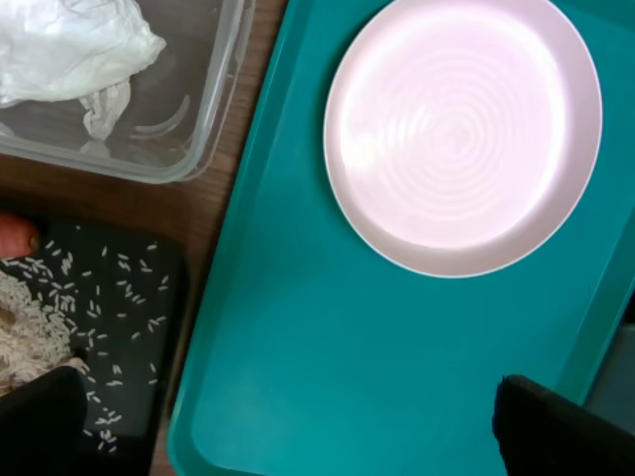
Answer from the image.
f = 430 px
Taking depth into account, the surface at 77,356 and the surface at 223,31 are 23.2 centimeters apart.
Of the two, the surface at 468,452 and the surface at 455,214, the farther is the surface at 468,452.
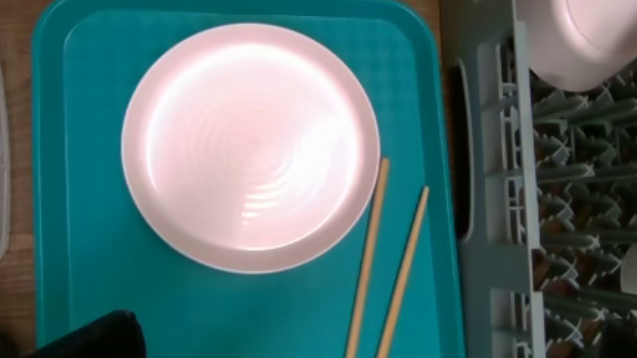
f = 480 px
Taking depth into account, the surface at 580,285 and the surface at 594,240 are 10.4 centimeters apart.
